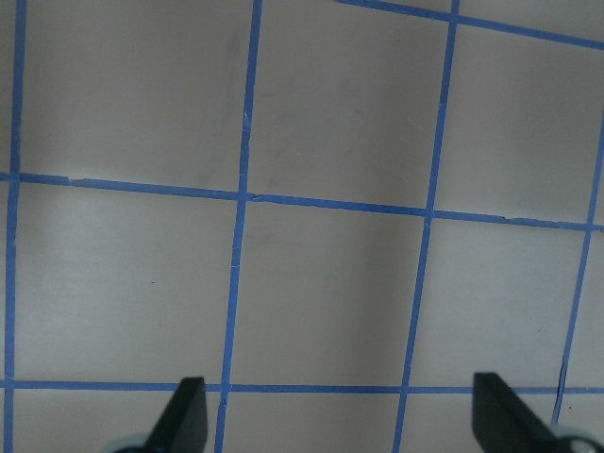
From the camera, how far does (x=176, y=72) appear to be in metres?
0.481

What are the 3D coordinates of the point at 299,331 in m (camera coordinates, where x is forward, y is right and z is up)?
(0.543, -0.005, -0.130)

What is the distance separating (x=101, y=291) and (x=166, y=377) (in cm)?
12.8

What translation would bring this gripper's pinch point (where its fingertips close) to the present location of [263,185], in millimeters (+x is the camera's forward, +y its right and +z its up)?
(353, -59, 106)

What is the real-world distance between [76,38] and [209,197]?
0.708 feet

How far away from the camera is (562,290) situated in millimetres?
594

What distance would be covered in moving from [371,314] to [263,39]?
35.3 cm

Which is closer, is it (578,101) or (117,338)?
(117,338)

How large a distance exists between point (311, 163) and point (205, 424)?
1.316 ft

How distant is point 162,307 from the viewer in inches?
20.18

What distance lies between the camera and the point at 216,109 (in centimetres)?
49.3

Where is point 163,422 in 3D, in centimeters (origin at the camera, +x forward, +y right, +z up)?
(11.6, -3.7, -5.2)

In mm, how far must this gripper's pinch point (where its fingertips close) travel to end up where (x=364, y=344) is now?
415

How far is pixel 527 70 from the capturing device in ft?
1.791

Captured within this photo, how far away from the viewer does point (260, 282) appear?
1.729ft

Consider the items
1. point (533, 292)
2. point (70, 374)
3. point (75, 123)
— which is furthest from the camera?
point (533, 292)

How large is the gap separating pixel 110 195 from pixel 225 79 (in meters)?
0.181

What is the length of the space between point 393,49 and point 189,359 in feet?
1.443

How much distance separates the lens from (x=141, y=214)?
1.624ft

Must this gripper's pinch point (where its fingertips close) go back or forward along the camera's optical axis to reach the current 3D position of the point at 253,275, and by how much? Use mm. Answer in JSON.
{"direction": "forward", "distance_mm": 364}

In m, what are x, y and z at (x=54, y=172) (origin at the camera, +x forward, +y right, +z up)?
(0.475, -0.271, 0.059)

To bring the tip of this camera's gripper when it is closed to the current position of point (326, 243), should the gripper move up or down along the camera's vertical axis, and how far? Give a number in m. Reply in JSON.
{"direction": "up", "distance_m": 0.038}

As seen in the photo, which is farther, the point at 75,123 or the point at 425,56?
the point at 425,56

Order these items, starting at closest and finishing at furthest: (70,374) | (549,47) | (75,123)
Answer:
(75,123) → (70,374) → (549,47)

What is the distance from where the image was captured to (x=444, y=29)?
0.523m

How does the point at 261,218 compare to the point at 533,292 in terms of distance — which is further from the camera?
the point at 533,292

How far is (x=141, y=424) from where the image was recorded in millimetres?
527
